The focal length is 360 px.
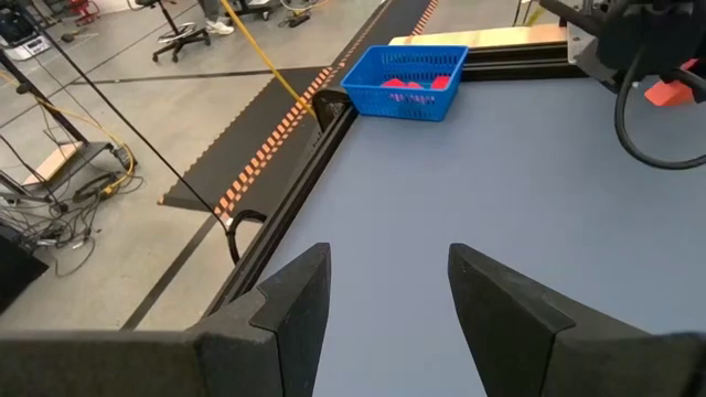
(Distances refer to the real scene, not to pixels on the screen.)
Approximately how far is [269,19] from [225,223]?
10.254 ft

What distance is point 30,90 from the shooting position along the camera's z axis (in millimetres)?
2105

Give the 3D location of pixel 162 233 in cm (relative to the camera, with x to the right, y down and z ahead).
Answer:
(-99.6, 16.1, 183.0)

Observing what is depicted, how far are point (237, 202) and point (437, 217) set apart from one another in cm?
160.6

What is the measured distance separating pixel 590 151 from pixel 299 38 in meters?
3.388

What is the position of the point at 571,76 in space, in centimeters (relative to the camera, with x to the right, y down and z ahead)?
(28.5, -16.5, 46.6)

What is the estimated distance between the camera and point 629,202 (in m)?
0.322

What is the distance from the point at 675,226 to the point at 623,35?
165 millimetres

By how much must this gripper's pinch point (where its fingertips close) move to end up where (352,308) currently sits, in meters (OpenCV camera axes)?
(-0.013, 0.076, 0.211)

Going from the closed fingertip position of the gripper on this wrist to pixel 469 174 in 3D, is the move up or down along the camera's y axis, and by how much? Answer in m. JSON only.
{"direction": "up", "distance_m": 0.049}

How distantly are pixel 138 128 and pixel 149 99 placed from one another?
1.681 ft

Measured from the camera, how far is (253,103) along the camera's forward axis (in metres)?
2.593

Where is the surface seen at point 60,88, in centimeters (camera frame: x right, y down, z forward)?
(-300.2, -114.9, 358.2)

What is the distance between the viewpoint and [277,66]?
2.966 m

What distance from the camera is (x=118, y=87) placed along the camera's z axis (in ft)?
11.863

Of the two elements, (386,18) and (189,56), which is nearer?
(386,18)

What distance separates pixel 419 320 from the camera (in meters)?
0.297

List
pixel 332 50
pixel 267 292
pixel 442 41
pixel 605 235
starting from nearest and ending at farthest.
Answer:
pixel 267 292 → pixel 605 235 → pixel 442 41 → pixel 332 50

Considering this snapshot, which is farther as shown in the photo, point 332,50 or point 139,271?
point 332,50

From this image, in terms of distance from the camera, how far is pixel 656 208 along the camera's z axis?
311mm

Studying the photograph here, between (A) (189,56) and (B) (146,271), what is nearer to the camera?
(B) (146,271)

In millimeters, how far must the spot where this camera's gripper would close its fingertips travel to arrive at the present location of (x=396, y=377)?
198

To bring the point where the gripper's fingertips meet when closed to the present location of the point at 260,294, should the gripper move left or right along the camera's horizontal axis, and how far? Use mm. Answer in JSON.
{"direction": "left", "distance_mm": 29}

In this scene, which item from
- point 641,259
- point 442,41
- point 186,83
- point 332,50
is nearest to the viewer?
point 641,259

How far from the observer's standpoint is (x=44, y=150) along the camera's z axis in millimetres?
2587

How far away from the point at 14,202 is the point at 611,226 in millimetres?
3130

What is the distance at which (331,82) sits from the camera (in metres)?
2.517
